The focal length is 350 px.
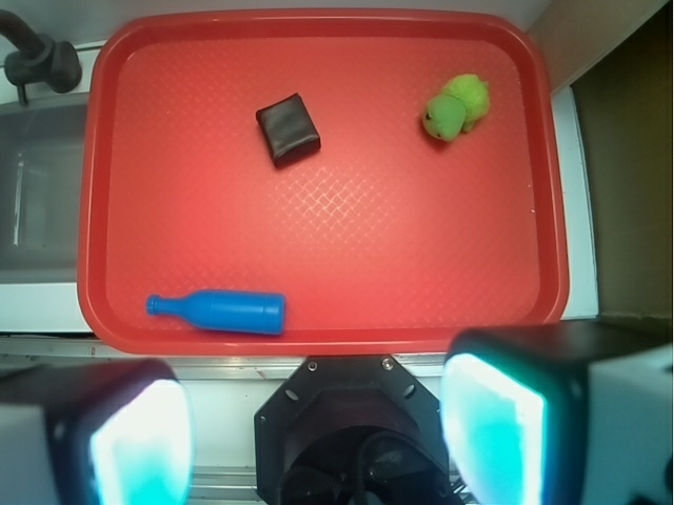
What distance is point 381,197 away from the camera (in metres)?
0.304

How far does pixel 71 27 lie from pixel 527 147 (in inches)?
17.51

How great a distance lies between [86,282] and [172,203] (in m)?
0.096

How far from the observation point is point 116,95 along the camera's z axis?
30.9cm

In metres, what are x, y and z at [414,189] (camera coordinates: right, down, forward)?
(0.083, -0.060, 0.305)

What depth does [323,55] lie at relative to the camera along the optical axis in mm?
316

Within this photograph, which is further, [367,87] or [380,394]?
[367,87]

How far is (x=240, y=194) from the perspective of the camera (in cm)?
30.2

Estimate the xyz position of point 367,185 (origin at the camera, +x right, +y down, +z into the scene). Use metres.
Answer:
(0.041, -0.063, 0.305)

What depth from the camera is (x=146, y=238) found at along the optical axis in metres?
0.298

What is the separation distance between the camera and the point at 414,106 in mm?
313

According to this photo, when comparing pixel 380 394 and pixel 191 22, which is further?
pixel 191 22

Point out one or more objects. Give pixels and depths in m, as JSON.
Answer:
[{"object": "green animal", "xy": [455, 106], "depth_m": 0.279}, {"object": "blue bottle-shaped pin", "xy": [220, 312], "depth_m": 0.270}, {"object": "red tray", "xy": [317, 339], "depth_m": 0.281}, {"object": "black block", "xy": [289, 128], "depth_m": 0.283}]

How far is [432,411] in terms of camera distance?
261 mm

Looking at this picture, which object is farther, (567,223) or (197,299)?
(567,223)

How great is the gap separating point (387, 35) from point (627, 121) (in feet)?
0.737

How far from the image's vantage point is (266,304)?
26.9cm

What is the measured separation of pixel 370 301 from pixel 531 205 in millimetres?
170
